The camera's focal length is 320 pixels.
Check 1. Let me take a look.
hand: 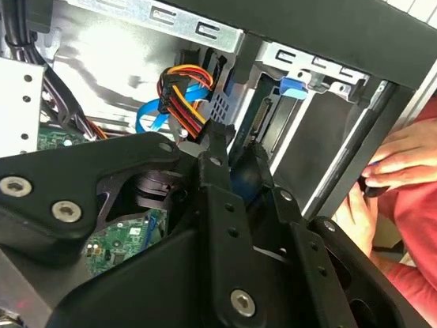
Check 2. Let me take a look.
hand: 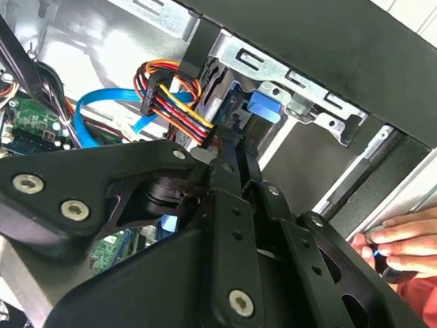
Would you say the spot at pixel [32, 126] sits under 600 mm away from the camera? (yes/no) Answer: yes
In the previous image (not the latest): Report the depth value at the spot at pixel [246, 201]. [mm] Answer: Roughly 135 mm from the viewpoint.
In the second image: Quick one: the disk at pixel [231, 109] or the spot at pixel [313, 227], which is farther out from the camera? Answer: It would be the disk at pixel [231, 109].
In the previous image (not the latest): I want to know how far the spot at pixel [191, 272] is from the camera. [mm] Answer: That's 73 mm.
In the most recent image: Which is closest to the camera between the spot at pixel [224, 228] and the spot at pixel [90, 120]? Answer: It's the spot at pixel [224, 228].
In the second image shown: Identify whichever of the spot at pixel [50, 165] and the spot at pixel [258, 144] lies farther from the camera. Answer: The spot at pixel [258, 144] is deeper.
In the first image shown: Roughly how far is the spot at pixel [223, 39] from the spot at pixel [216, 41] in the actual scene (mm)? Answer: approx 4 mm
